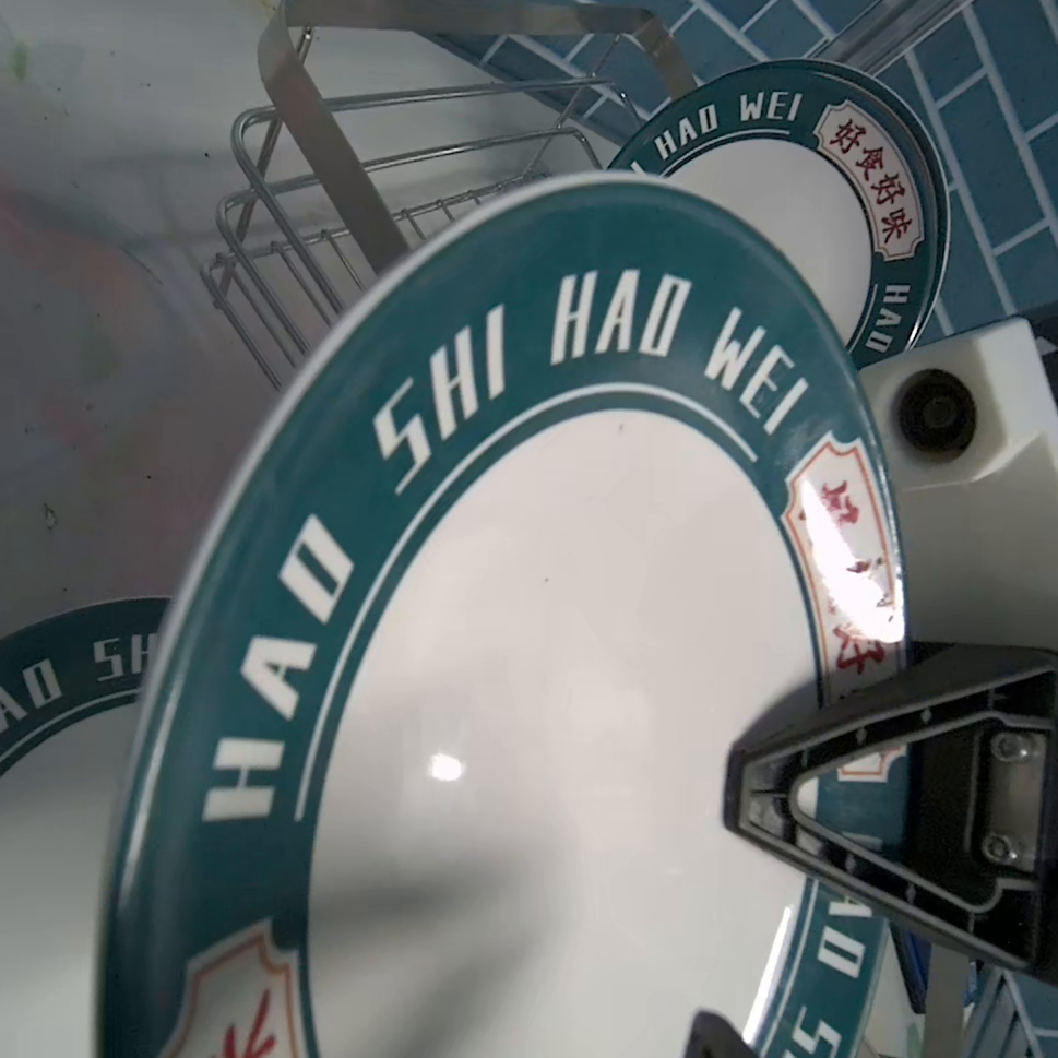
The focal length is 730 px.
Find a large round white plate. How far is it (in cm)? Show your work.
Pixel: (796, 142)
Opposite edges: (701, 87), (939, 281)
Span in pixels = sqrt((939 - 701)^2 + (281 - 87)^2) = 307 px
True span: about 14.4 cm
Distance from the camera = focal length * true span / span in pixels = 730 * 14.4 / 307 = 34.2 cm
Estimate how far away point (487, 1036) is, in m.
0.11
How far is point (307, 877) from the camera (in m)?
0.08
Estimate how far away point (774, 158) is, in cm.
35.8
